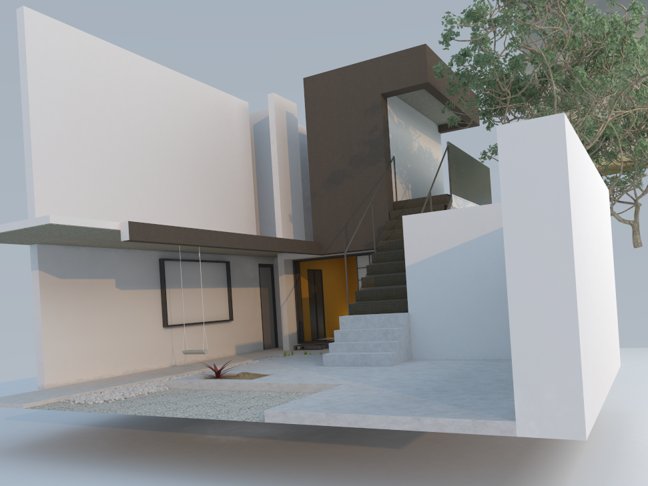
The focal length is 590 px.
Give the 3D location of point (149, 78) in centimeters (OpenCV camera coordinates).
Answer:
(-328, -308, 1141)

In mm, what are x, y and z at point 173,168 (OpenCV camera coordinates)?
(-2937, -1445, 11683)

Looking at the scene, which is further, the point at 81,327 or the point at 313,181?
the point at 313,181

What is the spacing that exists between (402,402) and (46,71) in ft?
25.3

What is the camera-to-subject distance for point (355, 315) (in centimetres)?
973

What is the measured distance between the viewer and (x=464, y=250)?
8.69 meters

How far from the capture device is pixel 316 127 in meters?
12.6

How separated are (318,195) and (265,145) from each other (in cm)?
286

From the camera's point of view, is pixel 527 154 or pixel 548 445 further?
pixel 548 445

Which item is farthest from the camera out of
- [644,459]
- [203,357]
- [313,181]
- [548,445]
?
[313,181]

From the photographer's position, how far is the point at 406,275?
9.12 meters

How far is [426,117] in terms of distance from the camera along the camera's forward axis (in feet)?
46.5

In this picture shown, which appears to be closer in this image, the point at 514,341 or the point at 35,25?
the point at 514,341

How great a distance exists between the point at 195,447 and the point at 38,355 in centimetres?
324

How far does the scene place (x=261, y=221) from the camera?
1458 centimetres

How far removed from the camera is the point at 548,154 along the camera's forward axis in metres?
4.35

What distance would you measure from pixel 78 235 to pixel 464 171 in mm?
7701

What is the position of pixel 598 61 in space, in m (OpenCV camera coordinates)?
(4.40, -2.91, 9.69)

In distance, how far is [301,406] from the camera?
5556 millimetres

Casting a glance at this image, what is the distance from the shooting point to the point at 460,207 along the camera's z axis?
1199 centimetres

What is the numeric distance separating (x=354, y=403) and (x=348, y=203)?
6990 millimetres

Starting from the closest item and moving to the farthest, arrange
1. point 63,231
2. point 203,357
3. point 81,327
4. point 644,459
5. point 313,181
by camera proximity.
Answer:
1. point 644,459
2. point 63,231
3. point 81,327
4. point 203,357
5. point 313,181

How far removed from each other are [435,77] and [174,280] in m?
6.09
